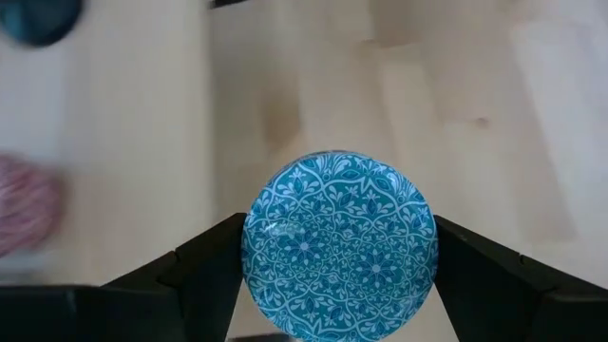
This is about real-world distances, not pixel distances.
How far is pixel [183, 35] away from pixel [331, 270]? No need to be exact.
about 0.19 m
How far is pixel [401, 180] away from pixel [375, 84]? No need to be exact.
about 0.27 m
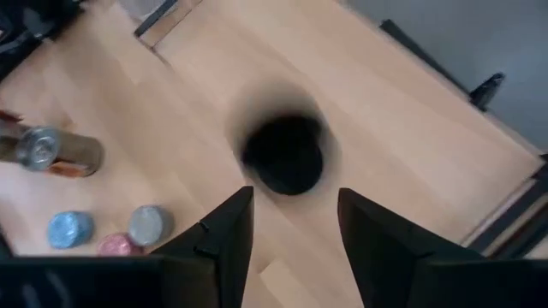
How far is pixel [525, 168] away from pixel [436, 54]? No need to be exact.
about 1.26 m
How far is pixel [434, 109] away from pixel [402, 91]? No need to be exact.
about 0.04 m
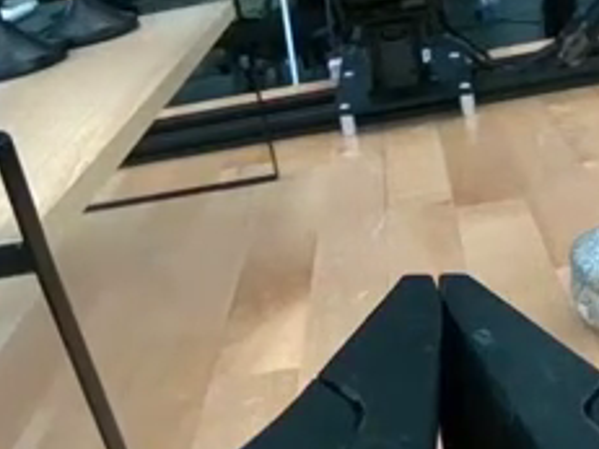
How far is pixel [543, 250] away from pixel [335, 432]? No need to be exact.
about 0.44 m
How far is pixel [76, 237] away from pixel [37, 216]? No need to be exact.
about 0.40 m
